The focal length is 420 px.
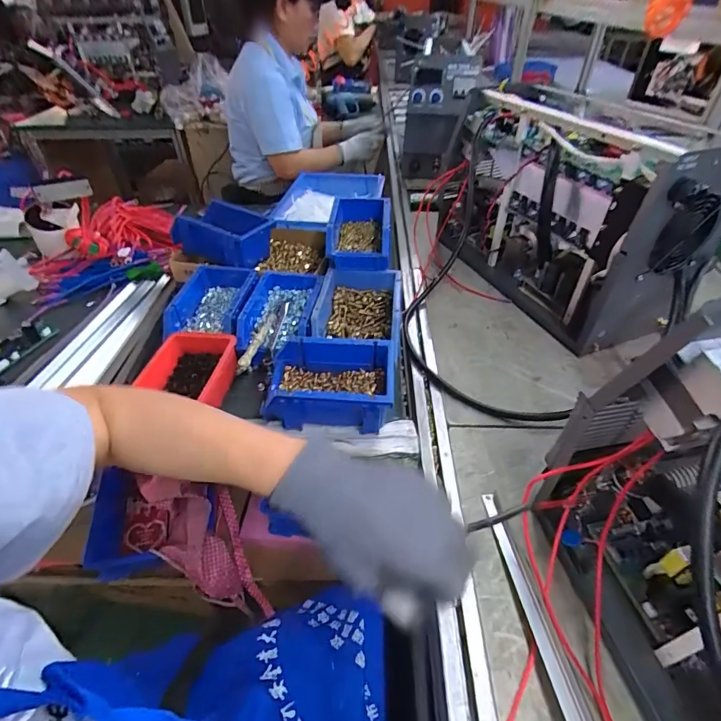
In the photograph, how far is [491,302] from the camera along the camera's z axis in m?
0.789

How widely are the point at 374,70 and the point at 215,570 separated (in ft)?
7.839

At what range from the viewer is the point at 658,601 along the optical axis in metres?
0.390

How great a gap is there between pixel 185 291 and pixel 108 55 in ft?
6.753

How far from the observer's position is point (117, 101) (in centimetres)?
168.6

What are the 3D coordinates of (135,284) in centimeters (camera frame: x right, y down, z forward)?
(-40.5, -13.7, 75.4)

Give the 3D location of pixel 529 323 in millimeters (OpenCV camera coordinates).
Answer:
(300, -66, 741)

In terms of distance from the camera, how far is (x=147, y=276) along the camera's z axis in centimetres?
75.6

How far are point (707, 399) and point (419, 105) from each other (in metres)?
1.104

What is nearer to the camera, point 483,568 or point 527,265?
point 483,568

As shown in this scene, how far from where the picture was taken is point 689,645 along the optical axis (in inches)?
13.83

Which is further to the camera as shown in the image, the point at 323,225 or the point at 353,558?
the point at 323,225

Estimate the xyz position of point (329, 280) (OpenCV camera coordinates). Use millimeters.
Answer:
(-50, -131, 681)

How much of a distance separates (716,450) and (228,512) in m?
0.758

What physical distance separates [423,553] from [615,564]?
0.852ft

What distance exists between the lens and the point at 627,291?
23.75 inches

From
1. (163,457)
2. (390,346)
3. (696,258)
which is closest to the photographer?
(163,457)

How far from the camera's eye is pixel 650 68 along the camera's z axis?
1814mm

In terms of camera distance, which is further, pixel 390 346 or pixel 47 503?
pixel 390 346

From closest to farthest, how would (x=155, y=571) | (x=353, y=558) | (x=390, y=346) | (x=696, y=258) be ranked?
(x=353, y=558) < (x=390, y=346) < (x=696, y=258) < (x=155, y=571)

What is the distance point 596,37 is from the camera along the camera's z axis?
71.58 inches

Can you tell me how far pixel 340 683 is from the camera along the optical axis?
0.451 metres

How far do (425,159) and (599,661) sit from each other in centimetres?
117.1
